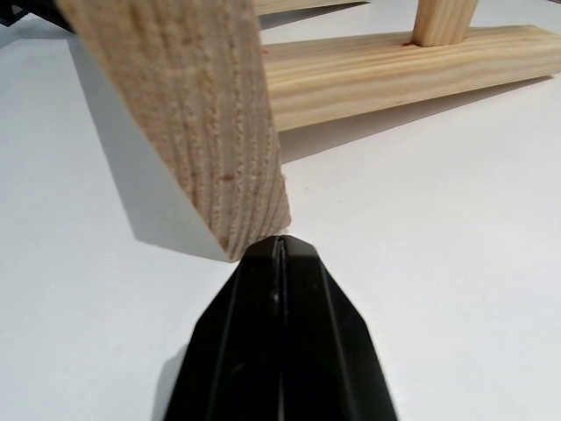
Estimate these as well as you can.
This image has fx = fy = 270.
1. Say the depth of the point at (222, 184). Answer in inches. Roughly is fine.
3 inches, roughly.
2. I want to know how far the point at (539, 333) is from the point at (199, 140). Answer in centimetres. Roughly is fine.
About 12 centimetres.
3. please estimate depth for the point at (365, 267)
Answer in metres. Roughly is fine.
I'd say 0.10 metres.
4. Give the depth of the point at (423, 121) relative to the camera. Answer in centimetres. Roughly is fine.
Approximately 15 centimetres.
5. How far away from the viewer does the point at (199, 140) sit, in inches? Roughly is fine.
About 3 inches.
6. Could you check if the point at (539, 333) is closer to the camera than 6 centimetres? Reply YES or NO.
NO
